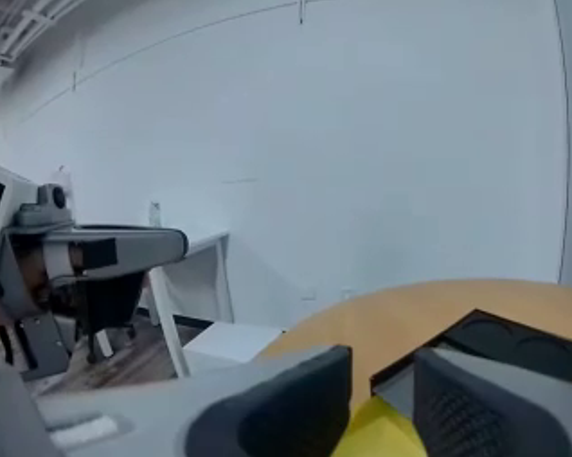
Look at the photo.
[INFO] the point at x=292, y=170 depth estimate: 1.58 m
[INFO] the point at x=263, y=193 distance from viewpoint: 1.69 m
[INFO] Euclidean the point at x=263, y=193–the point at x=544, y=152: 1.62 m
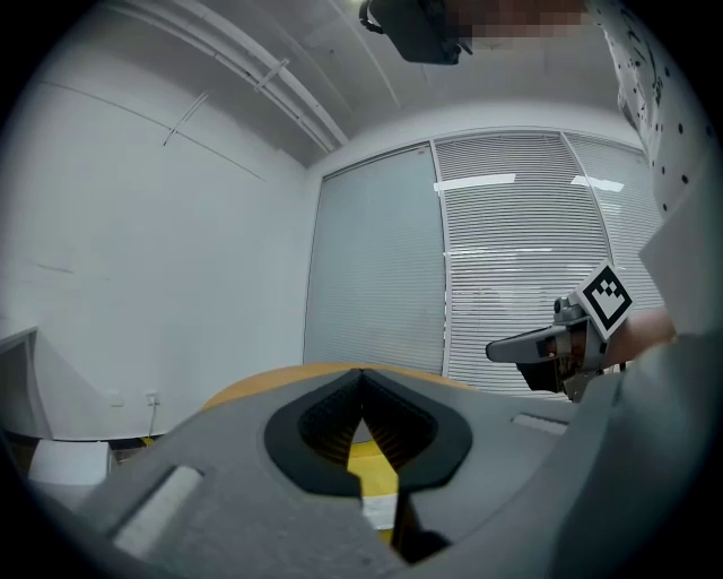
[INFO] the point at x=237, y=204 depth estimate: 1.11 m
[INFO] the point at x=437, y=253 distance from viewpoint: 0.97 m
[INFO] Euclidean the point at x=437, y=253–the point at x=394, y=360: 0.70 m
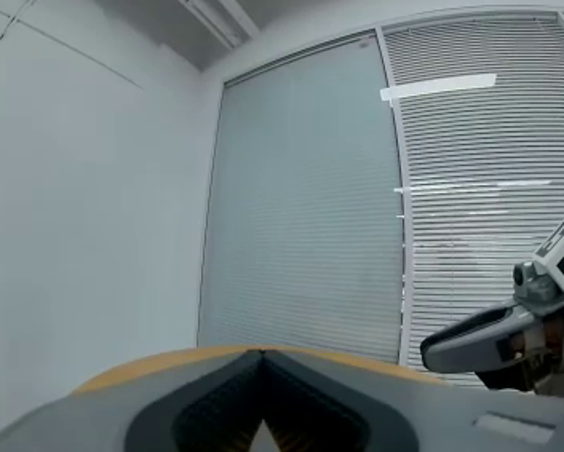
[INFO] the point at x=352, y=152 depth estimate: 1.09 m
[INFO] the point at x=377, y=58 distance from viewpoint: 1.11 m
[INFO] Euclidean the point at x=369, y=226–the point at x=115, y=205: 1.31 m
